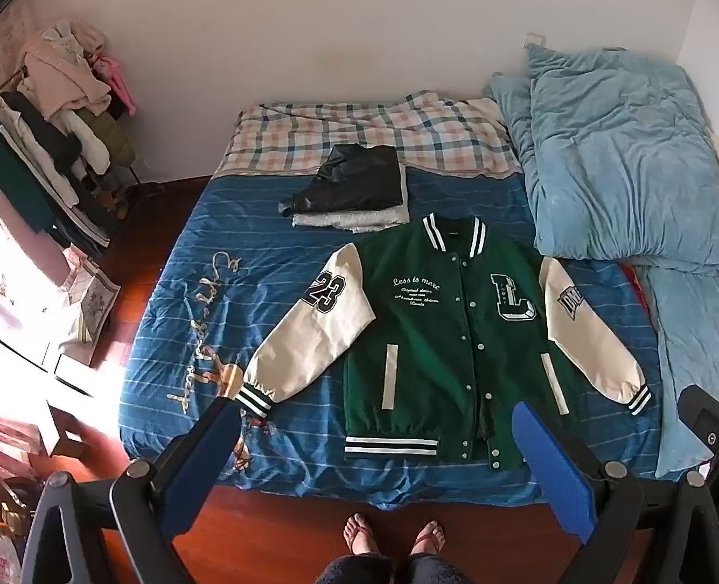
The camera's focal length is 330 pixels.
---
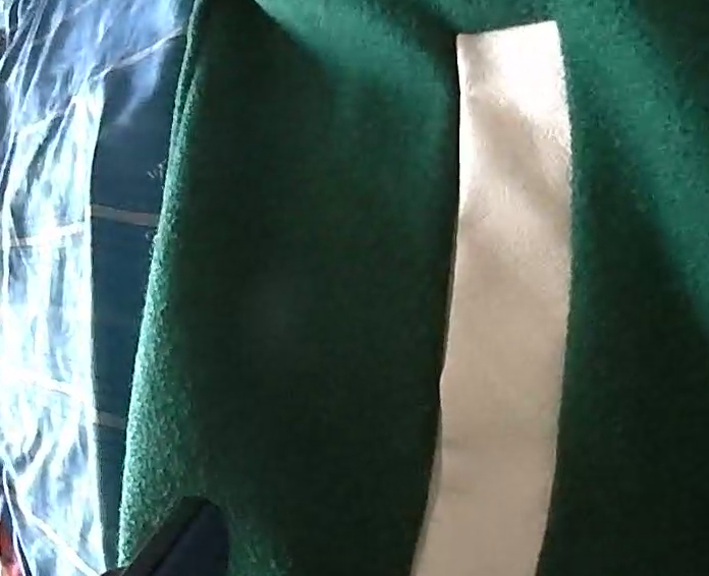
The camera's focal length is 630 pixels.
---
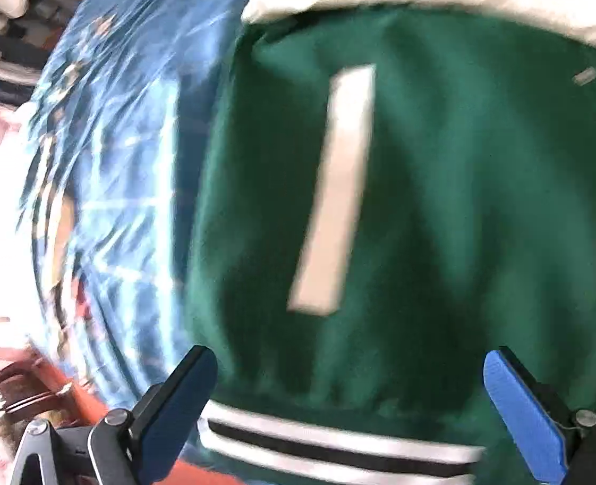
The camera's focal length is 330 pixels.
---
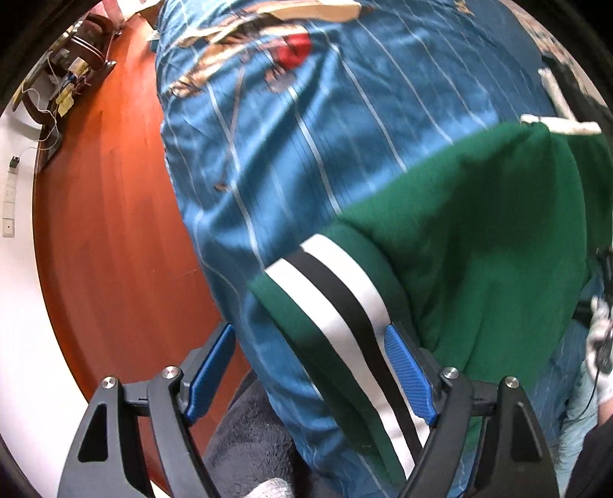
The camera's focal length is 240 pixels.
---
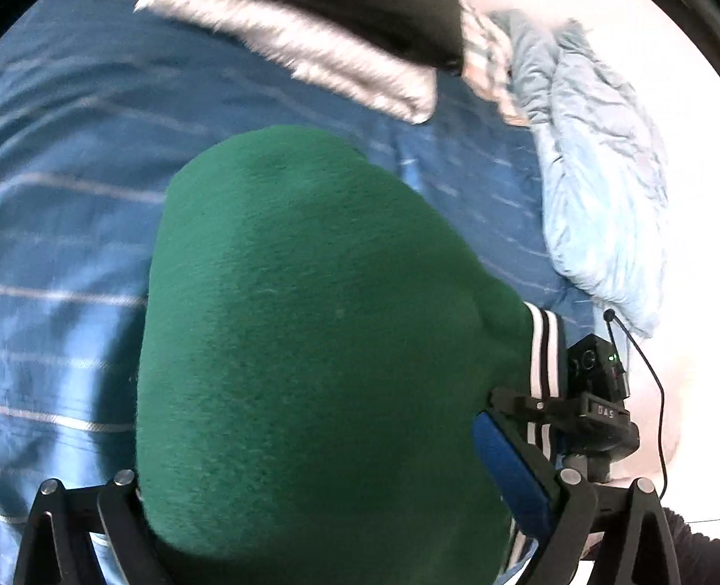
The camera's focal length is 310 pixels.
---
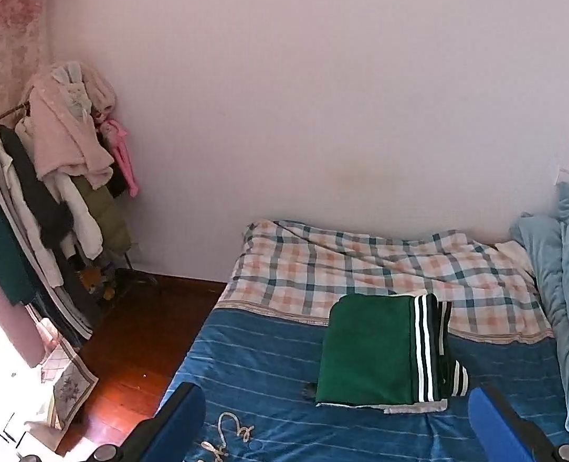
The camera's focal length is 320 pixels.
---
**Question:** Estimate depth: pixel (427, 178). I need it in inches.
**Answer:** 42.3 inches

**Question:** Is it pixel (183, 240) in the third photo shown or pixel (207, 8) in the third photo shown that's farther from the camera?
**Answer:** Pixel (207, 8) in the third photo shown

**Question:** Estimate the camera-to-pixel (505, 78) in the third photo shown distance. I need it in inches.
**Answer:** 5.5 inches

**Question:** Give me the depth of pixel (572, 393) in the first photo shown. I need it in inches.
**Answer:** 23.8 inches

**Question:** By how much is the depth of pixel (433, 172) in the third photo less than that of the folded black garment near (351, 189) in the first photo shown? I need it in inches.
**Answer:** 26.7 inches

